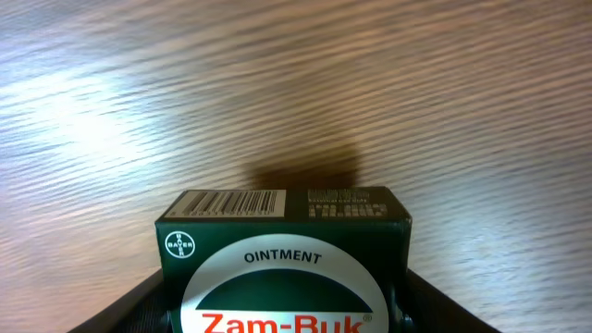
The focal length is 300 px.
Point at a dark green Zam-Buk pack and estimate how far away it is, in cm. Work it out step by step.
Pixel: (284, 259)
Opposite edges: (161, 259), (406, 259)
Apparent span = 406 - 161 = 245 px
Physical span ≈ 6.1 cm
Depth = focal length · physical span / apparent span = 300 · 6.1 / 245 = 7.5 cm
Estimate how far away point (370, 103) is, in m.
0.100
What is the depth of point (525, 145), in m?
0.098
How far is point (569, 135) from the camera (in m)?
0.096
